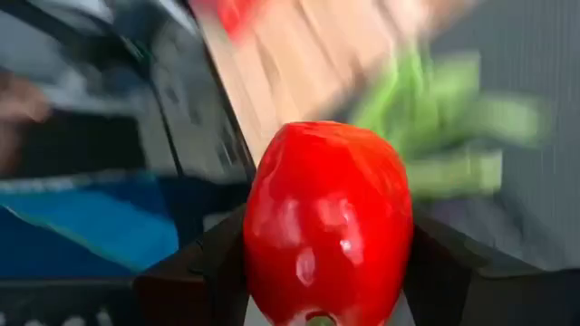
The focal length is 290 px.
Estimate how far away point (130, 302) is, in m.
0.04
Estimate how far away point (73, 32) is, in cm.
68.3
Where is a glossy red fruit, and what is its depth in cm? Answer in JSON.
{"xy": [329, 220], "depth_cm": 7.1}
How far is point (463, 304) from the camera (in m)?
0.06
